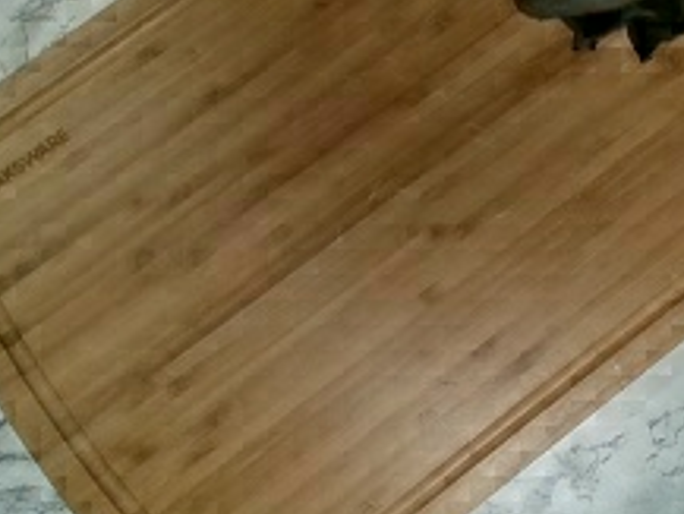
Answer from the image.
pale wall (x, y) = Not in this picture.
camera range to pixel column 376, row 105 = 18.3 inches.
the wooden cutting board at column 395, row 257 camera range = 17.9 inches.
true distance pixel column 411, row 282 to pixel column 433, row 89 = 3.7 inches.
